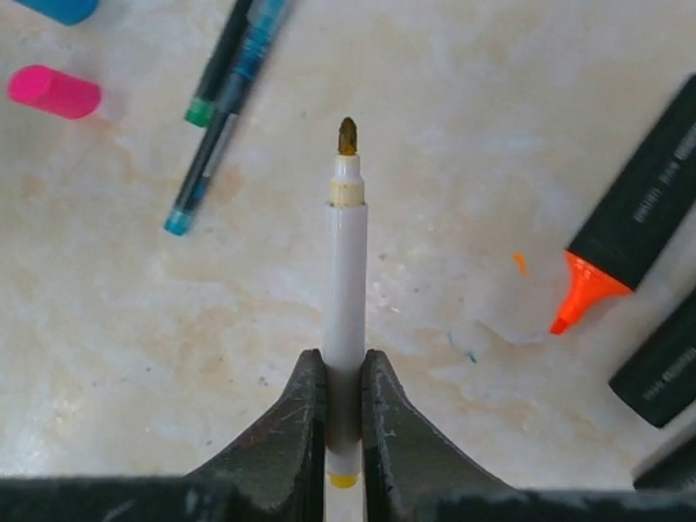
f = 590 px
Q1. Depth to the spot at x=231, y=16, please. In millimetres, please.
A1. 254 mm.

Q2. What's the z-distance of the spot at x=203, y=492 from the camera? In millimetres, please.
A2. 34 mm.

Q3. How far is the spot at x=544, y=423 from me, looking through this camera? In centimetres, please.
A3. 21.9 cm.

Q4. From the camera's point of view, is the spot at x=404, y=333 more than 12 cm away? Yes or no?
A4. Yes.

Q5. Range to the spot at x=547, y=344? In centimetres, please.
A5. 21.9 cm.

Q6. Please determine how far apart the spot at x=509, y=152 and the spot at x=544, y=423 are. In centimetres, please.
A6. 10.4 cm.

